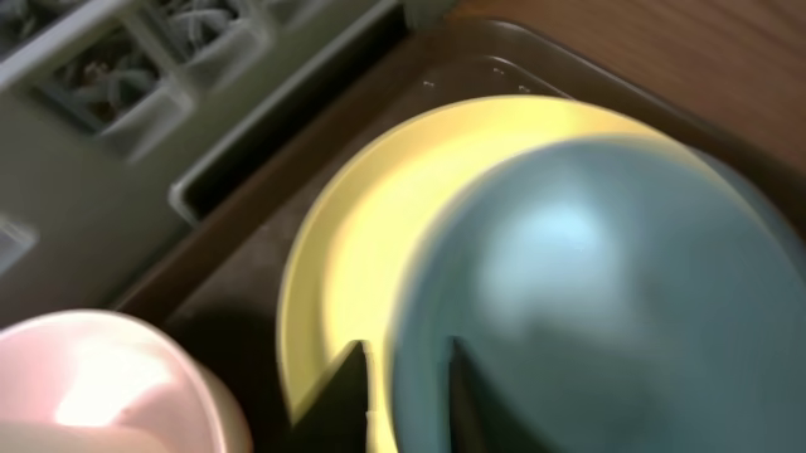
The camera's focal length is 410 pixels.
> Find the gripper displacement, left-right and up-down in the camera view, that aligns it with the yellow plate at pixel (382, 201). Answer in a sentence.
The lateral and vertical move bringing the gripper in line with the yellow plate at pixel (382, 201) is 0.8 cm left and 0.3 cm up.
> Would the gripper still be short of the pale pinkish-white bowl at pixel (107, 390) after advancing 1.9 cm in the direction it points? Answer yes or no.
Yes
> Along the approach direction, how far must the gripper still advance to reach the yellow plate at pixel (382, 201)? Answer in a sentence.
The forward distance from the fingertips along the gripper's axis to the yellow plate at pixel (382, 201) is 10.3 cm.
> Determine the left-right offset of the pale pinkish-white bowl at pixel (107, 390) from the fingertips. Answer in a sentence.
The lateral shift required before the jaws line up with the pale pinkish-white bowl at pixel (107, 390) is 11.3 cm left.
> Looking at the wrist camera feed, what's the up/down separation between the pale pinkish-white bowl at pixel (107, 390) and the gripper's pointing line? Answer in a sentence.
Viewed through the wrist-mounted camera, the pale pinkish-white bowl at pixel (107, 390) is displaced vertically from the gripper's boresight by 5.3 cm down.
